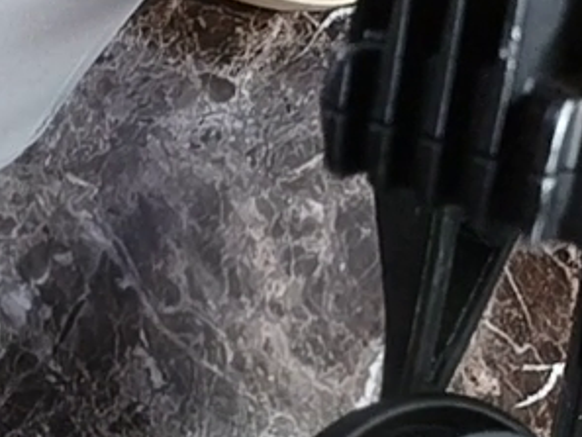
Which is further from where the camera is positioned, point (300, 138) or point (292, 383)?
point (300, 138)

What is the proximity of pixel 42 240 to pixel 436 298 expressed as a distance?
5.33 inches

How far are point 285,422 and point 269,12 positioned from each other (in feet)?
0.66

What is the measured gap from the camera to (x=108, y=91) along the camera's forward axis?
0.844 feet

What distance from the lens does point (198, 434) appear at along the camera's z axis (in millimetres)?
218

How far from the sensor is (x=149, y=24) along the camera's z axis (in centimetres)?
28.3

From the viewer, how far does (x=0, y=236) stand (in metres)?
0.21

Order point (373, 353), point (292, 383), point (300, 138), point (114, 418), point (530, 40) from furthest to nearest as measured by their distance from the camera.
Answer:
point (300, 138)
point (373, 353)
point (292, 383)
point (114, 418)
point (530, 40)

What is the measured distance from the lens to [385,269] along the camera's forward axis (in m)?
0.15

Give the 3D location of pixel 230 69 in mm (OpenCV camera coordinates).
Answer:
(-27, -68, 300)

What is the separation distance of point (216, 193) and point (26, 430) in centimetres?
11.9

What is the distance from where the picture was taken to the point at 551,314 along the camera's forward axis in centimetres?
36.5

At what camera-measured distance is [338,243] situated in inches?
11.48

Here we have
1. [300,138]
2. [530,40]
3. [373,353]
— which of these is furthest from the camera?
[300,138]

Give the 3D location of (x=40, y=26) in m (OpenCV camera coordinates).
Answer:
(-0.055, -0.043, 0.139)

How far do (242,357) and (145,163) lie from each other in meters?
0.08

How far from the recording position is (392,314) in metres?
0.15

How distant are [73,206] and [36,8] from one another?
0.350 feet

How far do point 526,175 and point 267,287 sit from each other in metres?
0.21

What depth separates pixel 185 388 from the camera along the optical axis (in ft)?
0.73

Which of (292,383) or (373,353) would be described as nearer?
(292,383)

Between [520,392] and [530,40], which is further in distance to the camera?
[520,392]

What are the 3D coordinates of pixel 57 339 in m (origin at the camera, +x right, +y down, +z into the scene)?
(-0.075, 0.038, 0.205)
